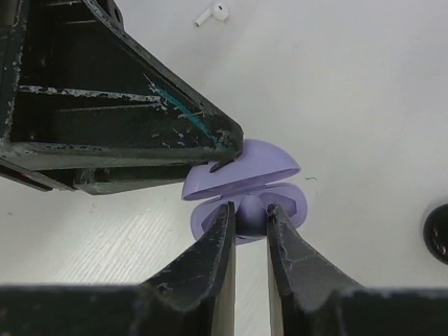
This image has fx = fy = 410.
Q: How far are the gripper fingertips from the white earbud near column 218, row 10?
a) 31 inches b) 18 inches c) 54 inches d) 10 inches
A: d
